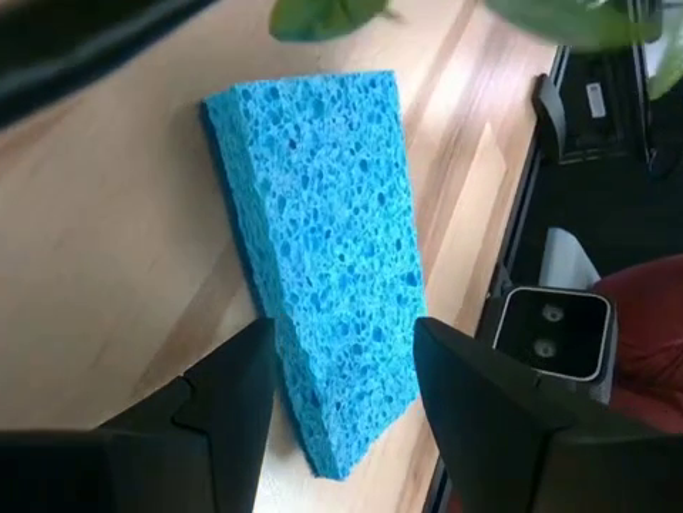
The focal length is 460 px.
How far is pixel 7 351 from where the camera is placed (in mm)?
72

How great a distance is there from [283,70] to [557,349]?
0.526 feet

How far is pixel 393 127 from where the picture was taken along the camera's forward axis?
0.137m

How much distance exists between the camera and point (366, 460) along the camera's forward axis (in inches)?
6.20

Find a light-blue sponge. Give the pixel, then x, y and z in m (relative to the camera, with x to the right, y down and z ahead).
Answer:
(325, 242), at (-0.004, -0.003, 0.118)

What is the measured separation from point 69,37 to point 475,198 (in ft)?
0.617

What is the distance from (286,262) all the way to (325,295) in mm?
16

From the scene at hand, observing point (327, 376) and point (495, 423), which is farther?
point (327, 376)

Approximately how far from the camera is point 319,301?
0.383 feet

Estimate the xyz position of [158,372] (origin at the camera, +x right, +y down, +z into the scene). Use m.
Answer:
(-0.039, 0.025, 0.095)

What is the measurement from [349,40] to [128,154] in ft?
0.295

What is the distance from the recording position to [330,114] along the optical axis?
0.116 metres

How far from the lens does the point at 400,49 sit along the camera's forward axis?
0.573 ft

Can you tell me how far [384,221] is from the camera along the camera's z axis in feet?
0.449

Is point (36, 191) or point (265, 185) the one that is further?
point (265, 185)

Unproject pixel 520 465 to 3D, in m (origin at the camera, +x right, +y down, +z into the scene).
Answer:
(0.025, 0.029, 0.066)

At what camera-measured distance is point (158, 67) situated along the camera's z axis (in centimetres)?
9.5
